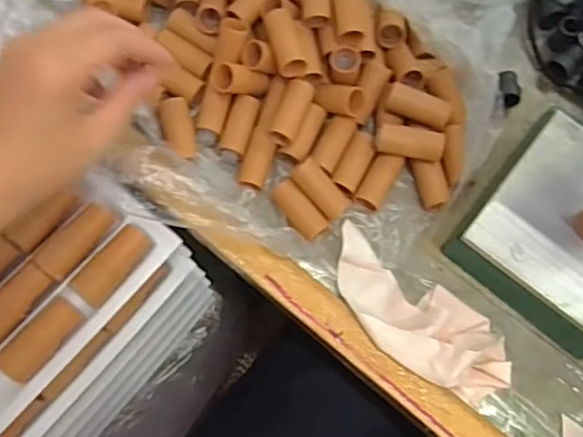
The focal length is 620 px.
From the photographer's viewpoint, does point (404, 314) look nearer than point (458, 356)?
No

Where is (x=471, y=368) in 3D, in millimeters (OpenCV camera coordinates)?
(123, 102, 420)

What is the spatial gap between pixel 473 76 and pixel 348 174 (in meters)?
0.112

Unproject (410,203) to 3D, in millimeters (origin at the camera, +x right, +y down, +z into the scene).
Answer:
(90, -11, 465)

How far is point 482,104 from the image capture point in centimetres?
43.5

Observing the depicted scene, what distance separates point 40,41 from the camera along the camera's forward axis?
0.310 meters

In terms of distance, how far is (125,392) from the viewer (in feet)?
2.061

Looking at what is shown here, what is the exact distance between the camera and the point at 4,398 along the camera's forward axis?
15.76 inches

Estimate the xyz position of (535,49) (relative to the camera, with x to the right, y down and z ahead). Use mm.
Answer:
(201, -140, 508)

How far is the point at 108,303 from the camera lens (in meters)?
0.421

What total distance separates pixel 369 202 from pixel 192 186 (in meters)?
0.130

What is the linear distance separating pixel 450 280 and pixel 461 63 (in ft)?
0.514

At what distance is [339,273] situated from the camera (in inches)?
17.34

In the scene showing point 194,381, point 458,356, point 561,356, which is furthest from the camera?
point 194,381

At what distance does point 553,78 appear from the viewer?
48.9 cm

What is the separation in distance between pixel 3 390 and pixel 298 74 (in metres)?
0.290

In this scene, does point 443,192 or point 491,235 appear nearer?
point 491,235

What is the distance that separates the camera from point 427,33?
45.3cm

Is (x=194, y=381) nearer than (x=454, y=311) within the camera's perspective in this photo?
No

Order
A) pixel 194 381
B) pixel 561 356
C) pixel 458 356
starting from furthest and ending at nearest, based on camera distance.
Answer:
pixel 194 381 → pixel 561 356 → pixel 458 356

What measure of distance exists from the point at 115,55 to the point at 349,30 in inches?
7.07

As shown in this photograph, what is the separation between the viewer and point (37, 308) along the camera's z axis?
1.358 feet

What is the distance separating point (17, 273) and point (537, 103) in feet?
1.340
